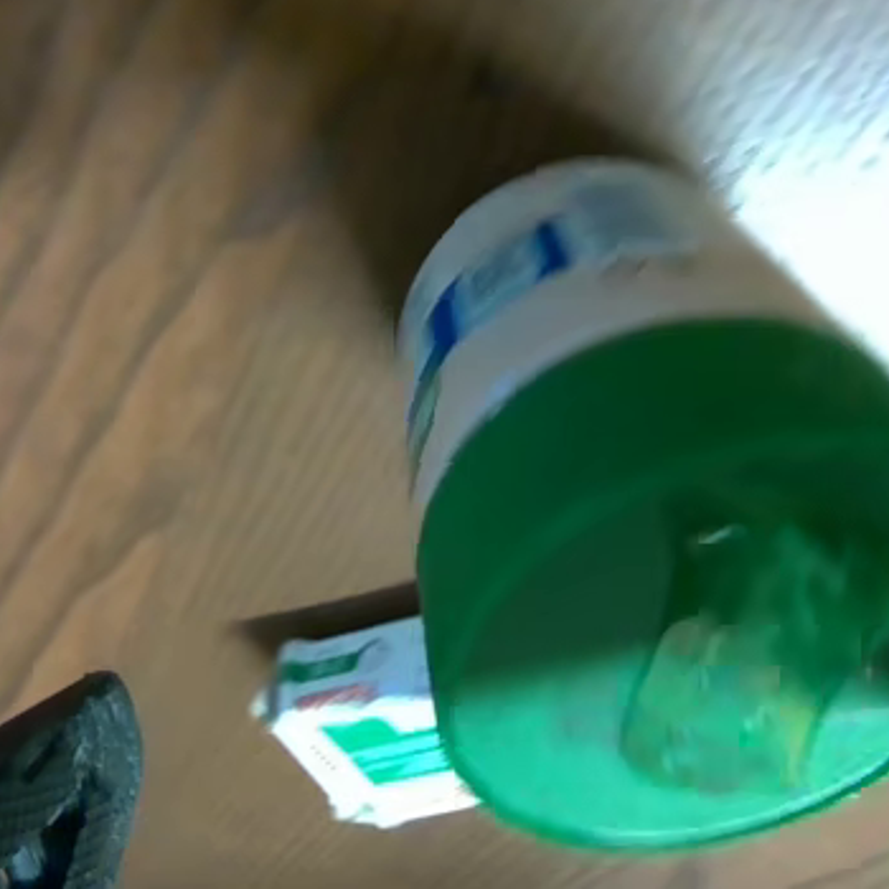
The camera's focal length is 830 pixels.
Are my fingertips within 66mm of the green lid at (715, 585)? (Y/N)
Y

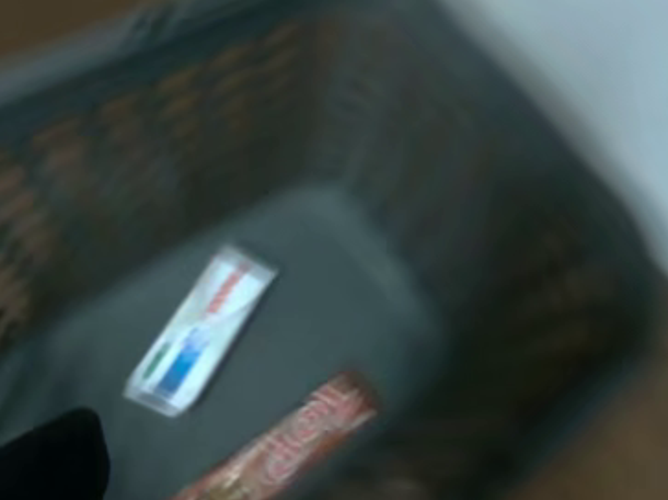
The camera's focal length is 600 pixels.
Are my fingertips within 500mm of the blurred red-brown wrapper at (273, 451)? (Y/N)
Y

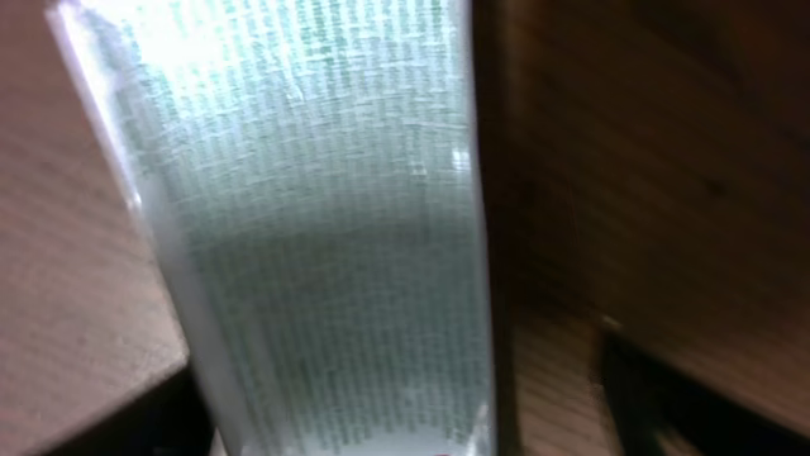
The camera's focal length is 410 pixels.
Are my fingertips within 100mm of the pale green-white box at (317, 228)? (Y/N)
Y

